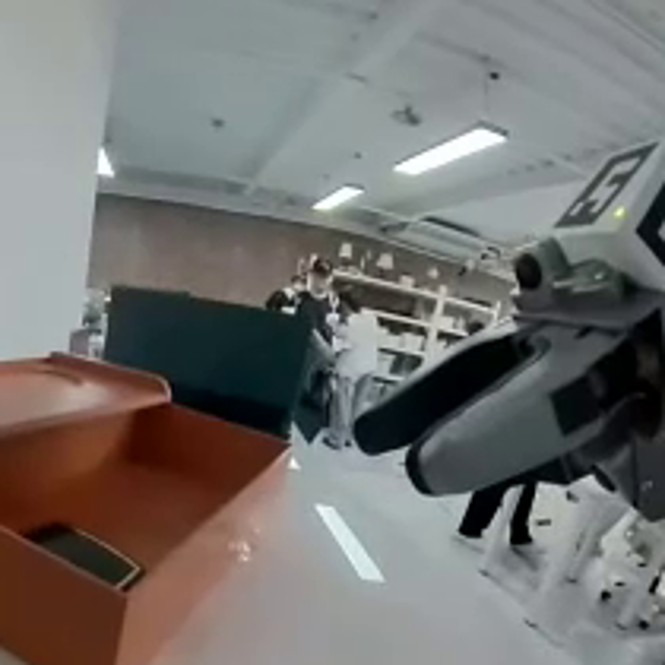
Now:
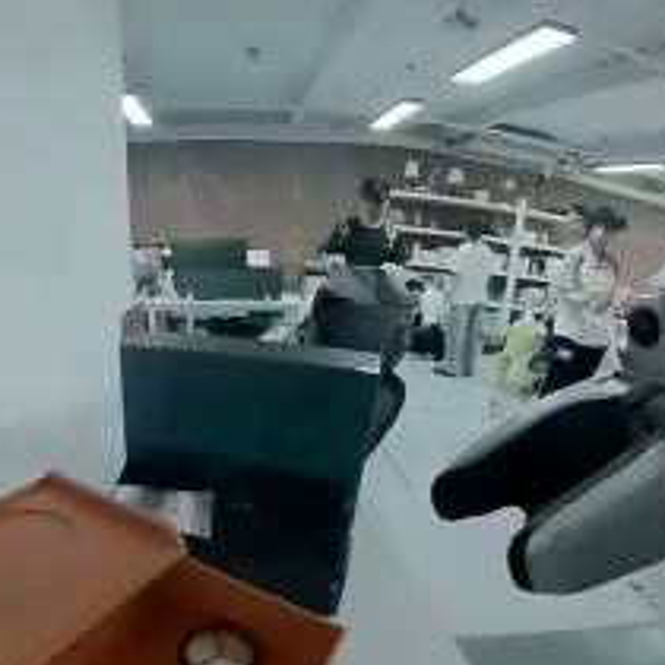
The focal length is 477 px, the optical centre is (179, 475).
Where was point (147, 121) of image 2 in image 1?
[113, 175]
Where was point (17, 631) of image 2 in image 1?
[46, 409]
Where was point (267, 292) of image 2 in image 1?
hidden
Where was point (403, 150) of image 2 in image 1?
[340, 233]
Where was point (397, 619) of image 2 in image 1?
[325, 493]
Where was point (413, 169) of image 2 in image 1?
[347, 251]
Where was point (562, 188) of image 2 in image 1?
[481, 280]
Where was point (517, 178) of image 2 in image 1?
[441, 268]
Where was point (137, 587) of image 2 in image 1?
[132, 409]
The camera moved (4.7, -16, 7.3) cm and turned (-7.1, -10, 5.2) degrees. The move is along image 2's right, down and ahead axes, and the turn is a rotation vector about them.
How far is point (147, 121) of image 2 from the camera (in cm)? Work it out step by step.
Match in image 1: (113, 175)
Lens distortion: too large to triangulate
Depth ≈ 401.6 cm
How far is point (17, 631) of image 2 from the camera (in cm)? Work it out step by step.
Match in image 1: (46, 409)
Lens distortion: too large to triangulate
Depth ≈ 24.0 cm
